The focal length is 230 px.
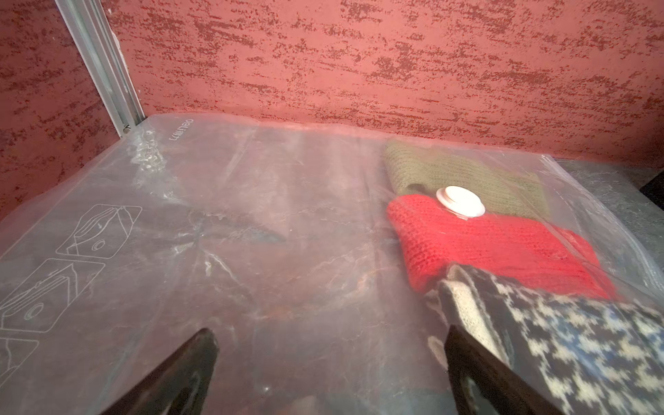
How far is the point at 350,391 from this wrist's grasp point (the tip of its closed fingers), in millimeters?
101

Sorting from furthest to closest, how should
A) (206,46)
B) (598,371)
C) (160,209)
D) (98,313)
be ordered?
1. (206,46)
2. (160,209)
3. (98,313)
4. (598,371)

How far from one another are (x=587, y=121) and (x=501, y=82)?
231mm

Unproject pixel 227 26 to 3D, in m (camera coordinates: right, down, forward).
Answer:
(-0.150, -0.244, 0.338)

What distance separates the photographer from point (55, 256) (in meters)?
0.197

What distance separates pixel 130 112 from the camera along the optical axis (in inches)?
14.92

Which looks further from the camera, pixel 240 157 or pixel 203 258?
pixel 240 157

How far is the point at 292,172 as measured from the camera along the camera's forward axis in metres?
0.329

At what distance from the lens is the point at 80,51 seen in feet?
1.004

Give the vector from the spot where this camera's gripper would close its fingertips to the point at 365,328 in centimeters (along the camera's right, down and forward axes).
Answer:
(2.9, 4.7, 10.0)

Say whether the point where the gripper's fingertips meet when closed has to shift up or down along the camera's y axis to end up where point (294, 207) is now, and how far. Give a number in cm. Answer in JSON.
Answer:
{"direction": "up", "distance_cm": 4.8}

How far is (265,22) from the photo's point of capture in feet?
1.106

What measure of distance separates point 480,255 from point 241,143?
343 mm

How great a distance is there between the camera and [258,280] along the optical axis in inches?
8.29

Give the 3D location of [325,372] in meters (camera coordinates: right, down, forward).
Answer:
(-0.004, 0.114, 0.169)

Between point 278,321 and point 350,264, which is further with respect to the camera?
point 350,264

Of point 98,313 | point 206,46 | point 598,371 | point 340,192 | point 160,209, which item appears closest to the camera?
point 598,371

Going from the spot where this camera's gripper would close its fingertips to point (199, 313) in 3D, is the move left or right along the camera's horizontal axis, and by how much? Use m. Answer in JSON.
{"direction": "left", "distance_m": 0.103}

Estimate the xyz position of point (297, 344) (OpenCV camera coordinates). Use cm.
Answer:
(-2.5, 10.1, 18.0)

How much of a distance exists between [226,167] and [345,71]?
241mm

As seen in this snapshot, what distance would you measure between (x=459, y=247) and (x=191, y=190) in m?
0.301

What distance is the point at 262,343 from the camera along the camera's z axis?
0.176 m

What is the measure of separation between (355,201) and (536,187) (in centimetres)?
27.4

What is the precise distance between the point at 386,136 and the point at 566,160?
399 millimetres

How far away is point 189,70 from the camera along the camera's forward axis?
1.221ft

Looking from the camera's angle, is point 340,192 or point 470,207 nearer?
point 470,207

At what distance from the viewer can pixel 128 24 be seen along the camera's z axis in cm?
32.9
